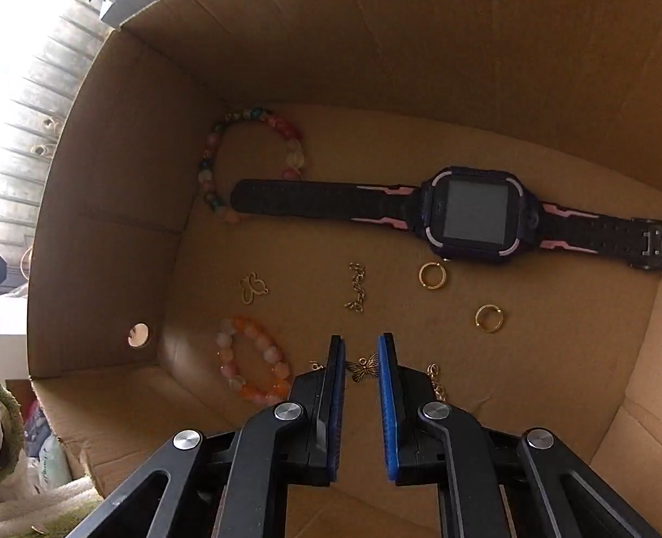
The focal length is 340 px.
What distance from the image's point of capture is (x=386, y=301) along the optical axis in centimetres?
16.9

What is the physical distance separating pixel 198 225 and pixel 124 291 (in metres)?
0.076

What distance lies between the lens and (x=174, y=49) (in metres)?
0.154

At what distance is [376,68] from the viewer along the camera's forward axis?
13.3cm

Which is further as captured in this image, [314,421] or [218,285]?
[218,285]

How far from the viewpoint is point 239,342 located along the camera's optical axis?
0.671 ft

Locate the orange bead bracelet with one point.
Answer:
[253, 368]

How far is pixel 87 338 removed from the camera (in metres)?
0.193

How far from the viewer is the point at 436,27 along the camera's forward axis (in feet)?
0.301

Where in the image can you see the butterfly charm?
(363, 367)

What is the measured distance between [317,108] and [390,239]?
96mm

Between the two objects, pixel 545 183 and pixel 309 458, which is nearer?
pixel 309 458

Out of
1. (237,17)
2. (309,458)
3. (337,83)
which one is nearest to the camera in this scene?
(309,458)

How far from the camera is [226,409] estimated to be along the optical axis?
0.698ft

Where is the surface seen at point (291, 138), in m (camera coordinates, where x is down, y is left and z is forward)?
(-0.080, 0.025, 0.193)

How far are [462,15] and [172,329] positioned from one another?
26.2 centimetres

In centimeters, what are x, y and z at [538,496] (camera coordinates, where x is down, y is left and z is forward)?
(4.4, -3.8, 4.3)

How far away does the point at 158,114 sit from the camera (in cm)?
18.9

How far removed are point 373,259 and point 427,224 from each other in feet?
0.129
